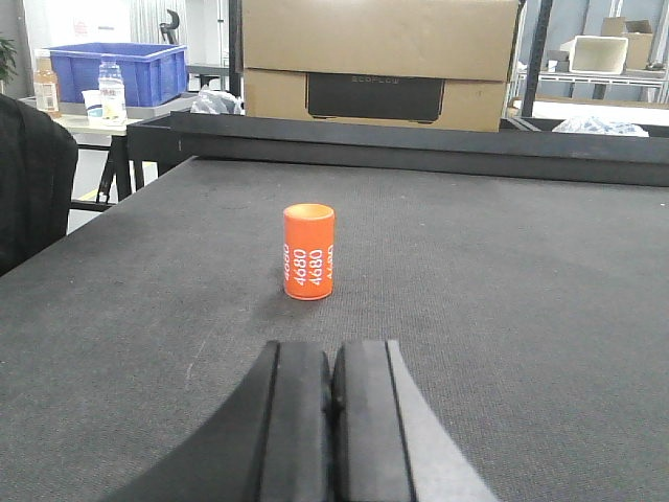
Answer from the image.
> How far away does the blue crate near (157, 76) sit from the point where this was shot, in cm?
153.3 centimetres from the camera.
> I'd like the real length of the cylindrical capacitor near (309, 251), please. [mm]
Around 87 millimetres, longest side.
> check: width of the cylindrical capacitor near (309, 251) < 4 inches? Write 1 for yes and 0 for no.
1
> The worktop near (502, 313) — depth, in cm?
Maybe 46.0 centimetres.
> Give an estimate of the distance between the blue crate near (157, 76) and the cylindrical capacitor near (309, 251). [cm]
About 127.7 centimetres, straight-line.
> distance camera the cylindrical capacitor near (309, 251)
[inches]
17.5 inches or so.
